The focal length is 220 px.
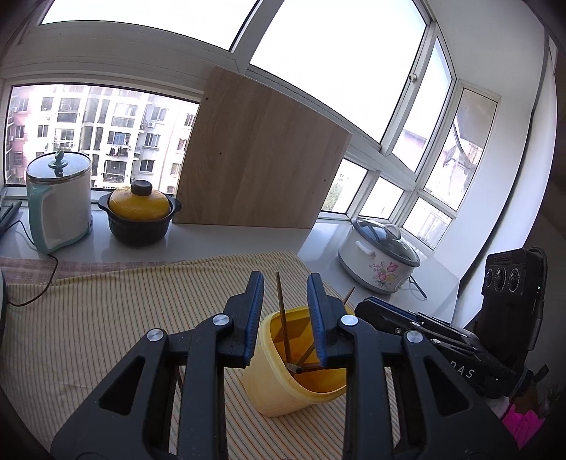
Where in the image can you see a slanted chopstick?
(349, 294)

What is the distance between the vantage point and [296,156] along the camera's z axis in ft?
2.200

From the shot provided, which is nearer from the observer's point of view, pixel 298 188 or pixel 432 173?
pixel 298 188

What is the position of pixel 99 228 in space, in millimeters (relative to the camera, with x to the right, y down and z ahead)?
(-423, 12, 370)

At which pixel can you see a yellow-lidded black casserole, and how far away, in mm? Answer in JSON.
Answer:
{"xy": [139, 216], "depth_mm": 366}

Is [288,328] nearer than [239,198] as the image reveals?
Yes

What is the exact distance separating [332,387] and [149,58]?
0.703 metres

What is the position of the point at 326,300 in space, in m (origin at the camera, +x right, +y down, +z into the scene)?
(0.019, 0.034, 0.092)

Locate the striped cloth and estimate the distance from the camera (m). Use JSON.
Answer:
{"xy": [106, 318], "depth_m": 0.227}

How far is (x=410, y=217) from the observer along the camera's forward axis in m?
1.751

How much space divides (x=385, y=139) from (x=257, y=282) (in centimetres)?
123.7

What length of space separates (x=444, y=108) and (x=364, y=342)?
217.2 cm

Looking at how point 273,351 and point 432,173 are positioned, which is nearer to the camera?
point 273,351

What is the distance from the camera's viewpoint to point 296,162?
0.683 meters

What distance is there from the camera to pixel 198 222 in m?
0.579

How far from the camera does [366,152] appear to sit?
3.029 feet

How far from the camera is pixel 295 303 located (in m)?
0.457

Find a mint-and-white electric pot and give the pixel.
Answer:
(60, 202)

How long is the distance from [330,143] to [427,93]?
3.838 ft

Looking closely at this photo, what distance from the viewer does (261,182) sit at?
2.114 ft

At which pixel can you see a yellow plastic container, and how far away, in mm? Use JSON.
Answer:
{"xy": [279, 392], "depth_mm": 171}

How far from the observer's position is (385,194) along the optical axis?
1.449 m

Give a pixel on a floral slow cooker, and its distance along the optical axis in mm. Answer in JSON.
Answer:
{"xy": [379, 258], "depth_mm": 566}
